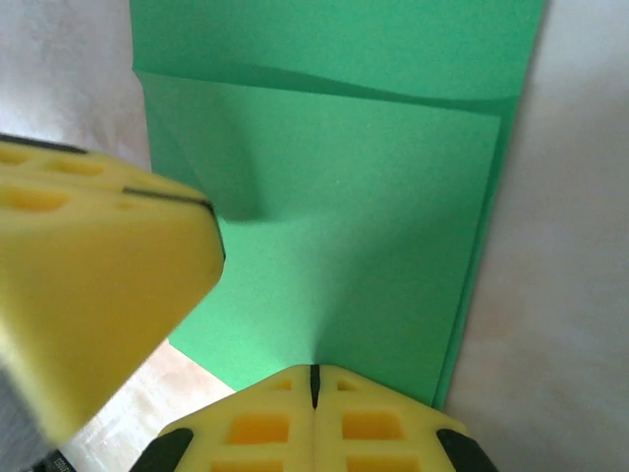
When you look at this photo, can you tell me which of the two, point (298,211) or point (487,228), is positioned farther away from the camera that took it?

Point (298,211)

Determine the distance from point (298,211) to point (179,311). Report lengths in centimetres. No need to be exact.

Around 3 cm

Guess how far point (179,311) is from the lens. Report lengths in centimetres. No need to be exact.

Around 7 cm

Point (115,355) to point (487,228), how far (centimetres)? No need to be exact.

Around 6 cm

